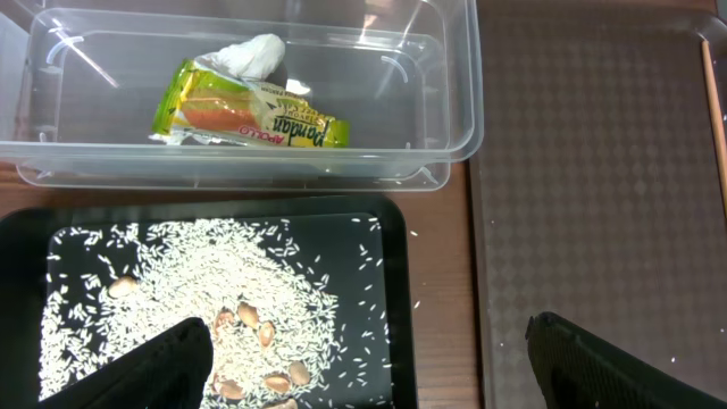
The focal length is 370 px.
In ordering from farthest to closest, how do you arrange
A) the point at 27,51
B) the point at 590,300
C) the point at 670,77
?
the point at 670,77 > the point at 590,300 > the point at 27,51

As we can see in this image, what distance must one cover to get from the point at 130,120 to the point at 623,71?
449 mm

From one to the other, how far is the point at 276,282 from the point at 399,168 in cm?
13.2

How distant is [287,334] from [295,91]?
0.644 ft

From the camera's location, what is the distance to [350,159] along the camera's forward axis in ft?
0.71

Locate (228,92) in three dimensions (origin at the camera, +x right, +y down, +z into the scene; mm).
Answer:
(-99, -81, 263)

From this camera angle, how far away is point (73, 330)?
0.26 m

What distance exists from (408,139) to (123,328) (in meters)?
0.26

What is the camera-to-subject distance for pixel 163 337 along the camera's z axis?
78mm

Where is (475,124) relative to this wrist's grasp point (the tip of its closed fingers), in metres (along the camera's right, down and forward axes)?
(0.065, -0.081, 0.121)

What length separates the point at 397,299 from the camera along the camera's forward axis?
29.3cm

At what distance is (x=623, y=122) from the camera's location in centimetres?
35.2

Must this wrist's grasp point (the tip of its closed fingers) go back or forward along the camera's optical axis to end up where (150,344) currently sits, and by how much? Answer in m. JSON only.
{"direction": "back", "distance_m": 0.020}

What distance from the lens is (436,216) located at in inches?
12.39

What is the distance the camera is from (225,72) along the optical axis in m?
0.27

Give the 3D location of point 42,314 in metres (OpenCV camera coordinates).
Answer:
(-0.231, 0.078, 0.261)

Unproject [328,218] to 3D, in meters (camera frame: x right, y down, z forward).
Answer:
(-0.030, 0.011, 0.299)

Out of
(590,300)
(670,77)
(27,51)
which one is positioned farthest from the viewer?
(670,77)

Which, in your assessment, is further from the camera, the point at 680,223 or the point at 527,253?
the point at 680,223

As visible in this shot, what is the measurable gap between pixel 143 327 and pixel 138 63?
0.21 meters

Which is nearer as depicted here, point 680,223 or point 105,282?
point 105,282

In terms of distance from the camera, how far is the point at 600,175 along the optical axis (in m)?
0.34

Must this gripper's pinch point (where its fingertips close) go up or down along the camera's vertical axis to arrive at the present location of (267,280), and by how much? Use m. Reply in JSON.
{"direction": "down", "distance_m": 0.024}

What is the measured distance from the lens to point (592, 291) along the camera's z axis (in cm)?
32.5

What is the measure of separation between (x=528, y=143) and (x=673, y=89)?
17.2 cm

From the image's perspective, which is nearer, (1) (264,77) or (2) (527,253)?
(1) (264,77)

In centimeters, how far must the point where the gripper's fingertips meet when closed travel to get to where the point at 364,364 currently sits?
21.5
